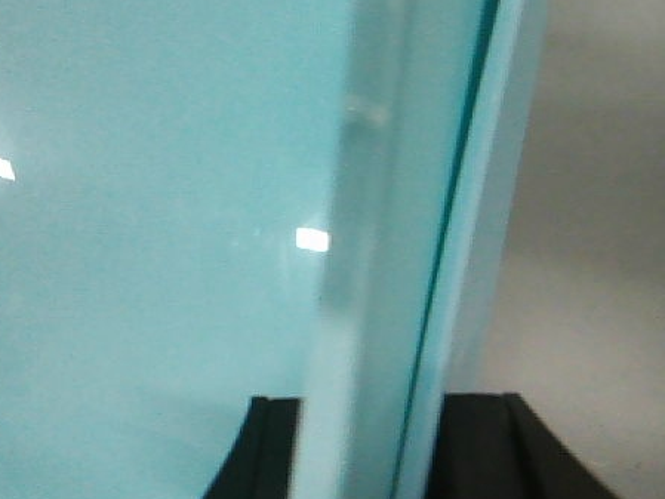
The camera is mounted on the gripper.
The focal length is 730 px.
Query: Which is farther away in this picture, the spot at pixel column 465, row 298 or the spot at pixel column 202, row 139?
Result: the spot at pixel column 202, row 139
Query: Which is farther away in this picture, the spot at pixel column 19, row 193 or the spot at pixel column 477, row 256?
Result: the spot at pixel column 19, row 193
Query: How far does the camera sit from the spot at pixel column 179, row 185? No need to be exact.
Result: approximately 189 mm
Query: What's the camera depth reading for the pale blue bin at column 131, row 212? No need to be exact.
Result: approximately 193 mm
